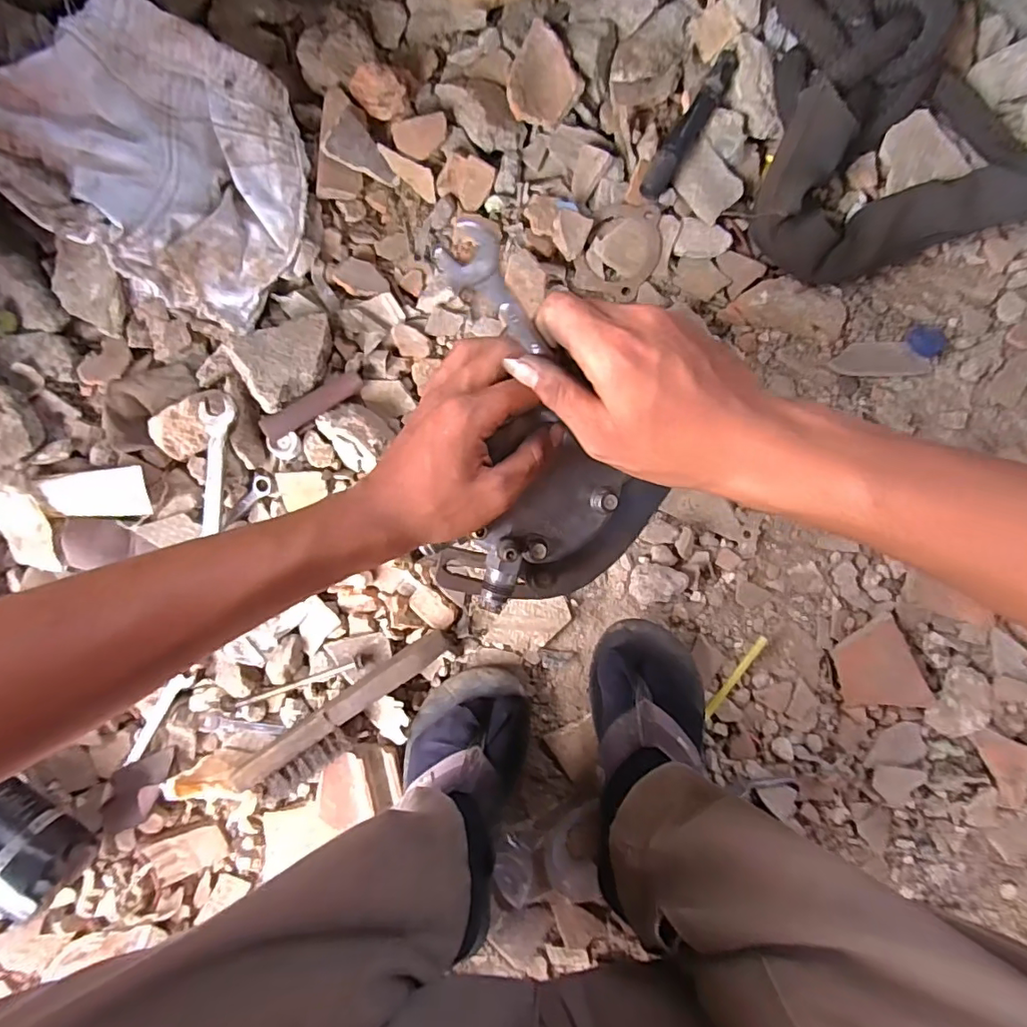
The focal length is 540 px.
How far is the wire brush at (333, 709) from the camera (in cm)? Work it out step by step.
Edges: (232, 784), (446, 637)
Physical size across the view ≈ 24.3 cm
Apparent size = √((446 - 232)² + (784 - 637)²) = 260 px
Depth = focal length · physical size / apparent size = 540 · 24.3 / 260 = 50.5 cm
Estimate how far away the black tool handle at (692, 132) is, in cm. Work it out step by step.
Edges: (734, 50), (645, 198)
Physical size across the view ≈ 16.3 cm
Apparent size = √((734 - 645)² + (198 - 50)²) = 173 px
Depth = focal length · physical size / apparent size = 540 · 16.3 / 173 = 50.9 cm
